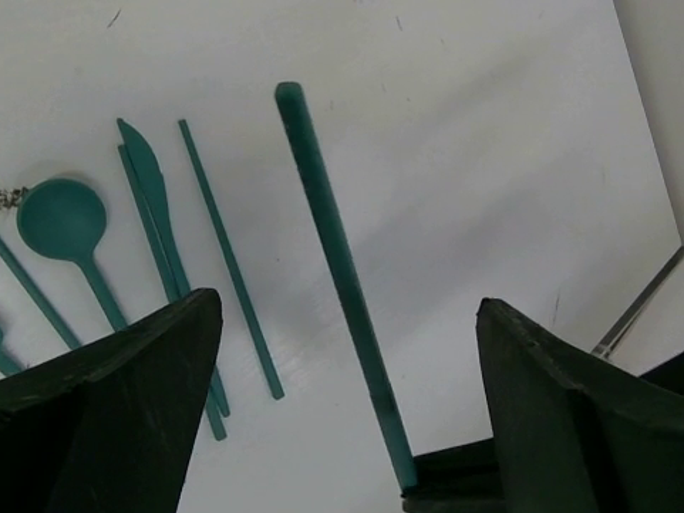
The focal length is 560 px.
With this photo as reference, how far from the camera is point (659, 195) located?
0.604 metres

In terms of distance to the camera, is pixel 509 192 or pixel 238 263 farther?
pixel 509 192

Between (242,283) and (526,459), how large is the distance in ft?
0.910

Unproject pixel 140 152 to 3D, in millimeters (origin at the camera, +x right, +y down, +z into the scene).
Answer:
(-115, -60, 323)

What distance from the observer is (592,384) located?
3.29 inches

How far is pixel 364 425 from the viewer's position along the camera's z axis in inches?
16.52

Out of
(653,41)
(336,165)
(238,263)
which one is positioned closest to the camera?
(238,263)

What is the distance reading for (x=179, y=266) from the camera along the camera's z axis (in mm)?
339

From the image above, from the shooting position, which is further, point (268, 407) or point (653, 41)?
point (653, 41)

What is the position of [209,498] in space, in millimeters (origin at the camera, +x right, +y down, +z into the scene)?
(-84, 153, 361)

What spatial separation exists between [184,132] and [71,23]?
80mm

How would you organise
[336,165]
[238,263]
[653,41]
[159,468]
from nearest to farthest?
[159,468]
[238,263]
[336,165]
[653,41]

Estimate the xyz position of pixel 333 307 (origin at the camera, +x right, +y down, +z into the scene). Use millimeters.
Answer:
(-6, 36, 397)

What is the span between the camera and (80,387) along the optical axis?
8.4cm

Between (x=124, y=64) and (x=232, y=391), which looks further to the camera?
(x=232, y=391)

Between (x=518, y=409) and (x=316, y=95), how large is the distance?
30.9cm

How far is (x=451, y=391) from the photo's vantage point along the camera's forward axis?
0.463m

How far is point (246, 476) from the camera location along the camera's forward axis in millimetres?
374

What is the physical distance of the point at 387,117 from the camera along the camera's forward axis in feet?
1.341

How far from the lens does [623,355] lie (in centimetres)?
57.8

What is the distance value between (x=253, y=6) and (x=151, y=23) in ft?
0.217

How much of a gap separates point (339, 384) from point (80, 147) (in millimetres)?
229

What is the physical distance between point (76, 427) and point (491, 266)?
42.8 cm
